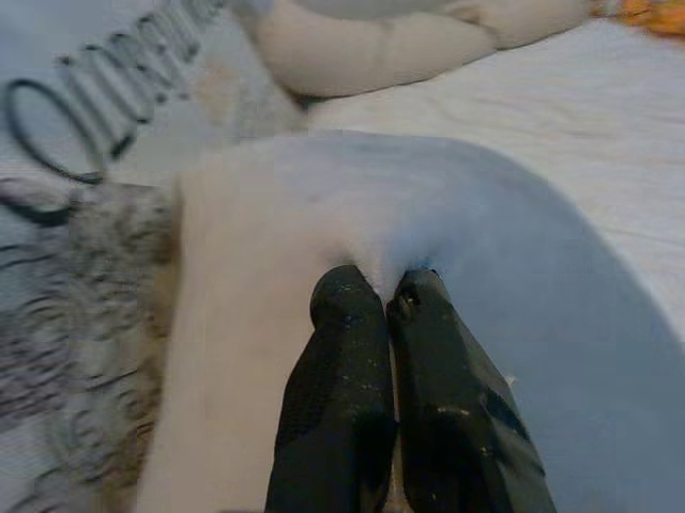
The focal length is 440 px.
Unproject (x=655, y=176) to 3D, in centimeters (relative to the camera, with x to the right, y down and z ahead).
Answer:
(37.0, -10.0, 52.8)

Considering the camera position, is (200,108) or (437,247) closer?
(437,247)

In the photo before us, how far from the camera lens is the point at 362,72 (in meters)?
0.856

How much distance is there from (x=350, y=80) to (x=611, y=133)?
1.545ft

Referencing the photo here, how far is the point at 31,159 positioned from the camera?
198 millimetres

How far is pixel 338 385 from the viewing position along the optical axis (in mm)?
62

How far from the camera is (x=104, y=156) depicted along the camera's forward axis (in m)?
0.244

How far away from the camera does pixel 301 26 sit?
83.7 centimetres

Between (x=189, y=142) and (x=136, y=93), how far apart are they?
0.179 feet

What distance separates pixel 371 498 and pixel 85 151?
0.240 m

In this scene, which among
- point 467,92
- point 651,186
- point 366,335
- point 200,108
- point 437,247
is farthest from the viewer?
point 467,92

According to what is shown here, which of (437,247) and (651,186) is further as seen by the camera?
(651,186)

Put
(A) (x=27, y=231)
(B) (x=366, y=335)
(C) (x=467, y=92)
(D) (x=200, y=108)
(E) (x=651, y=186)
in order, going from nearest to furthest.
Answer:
(B) (x=366, y=335) → (A) (x=27, y=231) → (D) (x=200, y=108) → (E) (x=651, y=186) → (C) (x=467, y=92)

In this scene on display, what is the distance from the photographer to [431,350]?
0.223 feet

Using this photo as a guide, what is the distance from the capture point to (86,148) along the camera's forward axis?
0.233 metres

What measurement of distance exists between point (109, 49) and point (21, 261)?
19.1cm

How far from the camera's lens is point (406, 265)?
9.2 cm

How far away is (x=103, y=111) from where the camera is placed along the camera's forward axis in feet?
0.854

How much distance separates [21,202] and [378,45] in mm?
801

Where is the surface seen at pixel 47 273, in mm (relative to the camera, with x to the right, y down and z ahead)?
(-125, 6, 184)

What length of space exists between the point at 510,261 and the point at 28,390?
176 millimetres

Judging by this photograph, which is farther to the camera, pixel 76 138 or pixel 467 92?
pixel 467 92

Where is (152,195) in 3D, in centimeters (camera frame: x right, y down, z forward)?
(-12.0, -4.0, 27.1)
